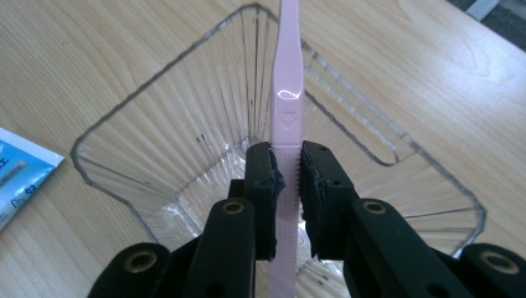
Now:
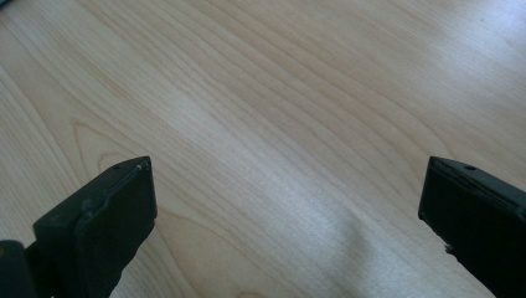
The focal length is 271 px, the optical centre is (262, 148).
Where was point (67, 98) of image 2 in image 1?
out of view
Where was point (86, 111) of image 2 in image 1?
out of view
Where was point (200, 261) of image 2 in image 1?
out of view
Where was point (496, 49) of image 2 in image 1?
out of view
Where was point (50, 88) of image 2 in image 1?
out of view
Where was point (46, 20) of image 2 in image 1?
out of view
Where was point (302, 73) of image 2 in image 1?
out of view
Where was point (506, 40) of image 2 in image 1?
out of view
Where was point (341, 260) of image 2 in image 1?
out of view
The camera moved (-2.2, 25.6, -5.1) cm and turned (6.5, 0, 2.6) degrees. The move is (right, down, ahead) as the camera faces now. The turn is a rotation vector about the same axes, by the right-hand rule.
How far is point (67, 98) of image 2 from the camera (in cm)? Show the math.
In image 1: out of view, so can't triangulate
Depth by eye ≈ 16.0 cm
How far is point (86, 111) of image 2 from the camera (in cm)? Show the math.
In image 1: out of view, so can't triangulate
Depth by eye ≈ 15.6 cm
